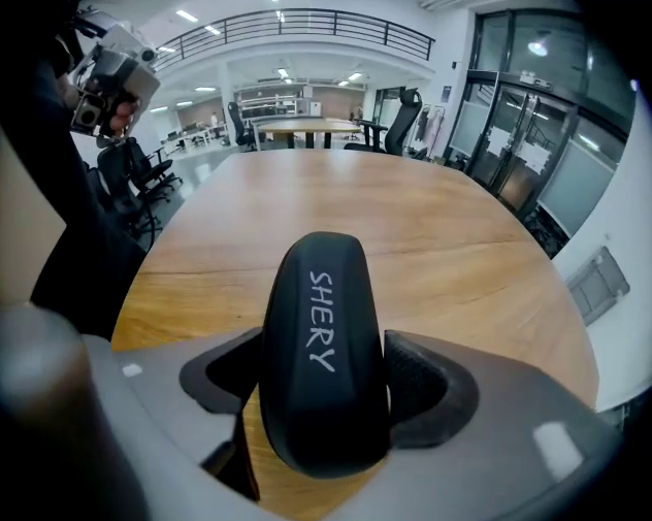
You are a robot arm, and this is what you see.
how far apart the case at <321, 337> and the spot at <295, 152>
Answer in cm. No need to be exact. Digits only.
52
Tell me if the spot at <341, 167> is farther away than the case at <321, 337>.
yes
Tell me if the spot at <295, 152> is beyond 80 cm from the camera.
no
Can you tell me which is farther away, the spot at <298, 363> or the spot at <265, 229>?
spot at <265, 229>
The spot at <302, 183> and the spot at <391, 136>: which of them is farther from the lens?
spot at <391, 136>
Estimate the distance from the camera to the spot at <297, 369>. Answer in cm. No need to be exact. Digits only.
8
